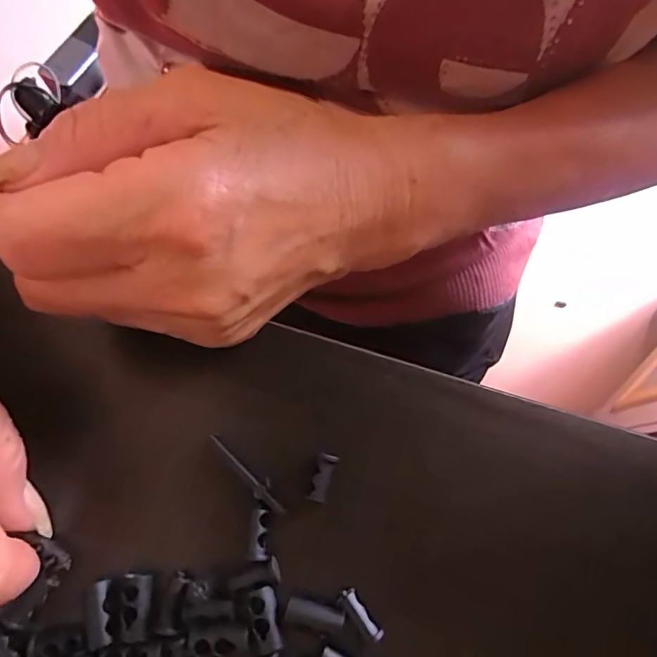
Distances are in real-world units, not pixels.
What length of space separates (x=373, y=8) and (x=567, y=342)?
1212 mm

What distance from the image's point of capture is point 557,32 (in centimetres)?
20.7

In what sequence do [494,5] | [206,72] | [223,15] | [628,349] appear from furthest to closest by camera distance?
[628,349], [223,15], [494,5], [206,72]

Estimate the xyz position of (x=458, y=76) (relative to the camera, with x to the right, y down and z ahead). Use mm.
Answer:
(59, -114, 231)

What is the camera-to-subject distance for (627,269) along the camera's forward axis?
1.219 m

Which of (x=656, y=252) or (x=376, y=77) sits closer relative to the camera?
(x=376, y=77)

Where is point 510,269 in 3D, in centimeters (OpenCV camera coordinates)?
(12.7, -4.2, 35.9)

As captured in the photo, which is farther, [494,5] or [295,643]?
[494,5]

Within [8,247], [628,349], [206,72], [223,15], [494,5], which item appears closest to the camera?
[8,247]

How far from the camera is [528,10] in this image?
20.1 centimetres

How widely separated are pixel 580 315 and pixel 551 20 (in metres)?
1.189

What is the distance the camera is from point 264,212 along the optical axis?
140 mm

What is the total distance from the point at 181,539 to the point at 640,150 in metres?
0.241

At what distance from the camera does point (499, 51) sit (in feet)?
0.715

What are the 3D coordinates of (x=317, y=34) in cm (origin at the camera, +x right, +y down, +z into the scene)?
(-0.5, -13.0, 22.7)

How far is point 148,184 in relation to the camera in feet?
0.411

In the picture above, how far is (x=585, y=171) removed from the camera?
220 mm

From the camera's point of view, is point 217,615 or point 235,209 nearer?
point 235,209

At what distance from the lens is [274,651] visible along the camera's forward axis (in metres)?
0.154

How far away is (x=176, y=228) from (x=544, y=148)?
0.507ft

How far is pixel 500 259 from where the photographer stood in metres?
0.353

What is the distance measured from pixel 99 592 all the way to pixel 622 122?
26.2 centimetres

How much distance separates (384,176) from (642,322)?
3.842 feet
